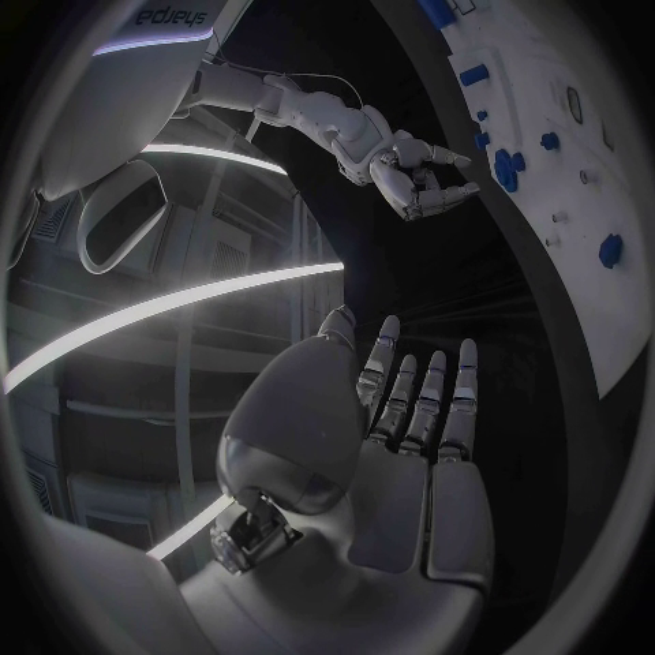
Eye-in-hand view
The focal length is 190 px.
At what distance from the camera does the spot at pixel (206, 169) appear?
2.14 m
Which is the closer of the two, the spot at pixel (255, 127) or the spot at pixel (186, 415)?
The spot at pixel (255, 127)
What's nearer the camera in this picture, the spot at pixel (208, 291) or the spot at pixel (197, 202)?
The spot at pixel (208, 291)
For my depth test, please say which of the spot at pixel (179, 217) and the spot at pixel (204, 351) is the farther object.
The spot at pixel (179, 217)
